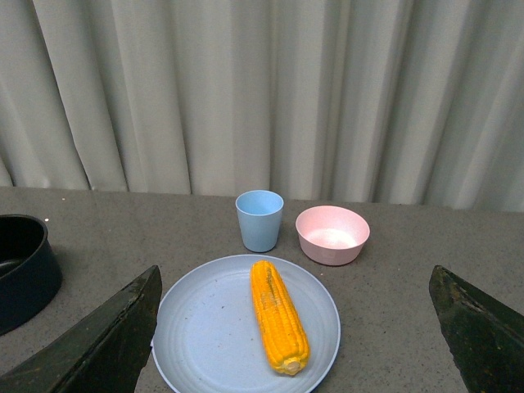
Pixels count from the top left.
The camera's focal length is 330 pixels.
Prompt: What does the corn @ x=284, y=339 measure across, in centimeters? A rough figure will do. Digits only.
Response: 4

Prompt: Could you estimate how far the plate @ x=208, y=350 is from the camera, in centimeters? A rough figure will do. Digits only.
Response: 39

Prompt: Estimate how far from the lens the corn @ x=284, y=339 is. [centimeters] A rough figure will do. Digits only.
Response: 35

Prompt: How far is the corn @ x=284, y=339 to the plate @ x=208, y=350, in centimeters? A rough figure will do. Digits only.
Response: 10

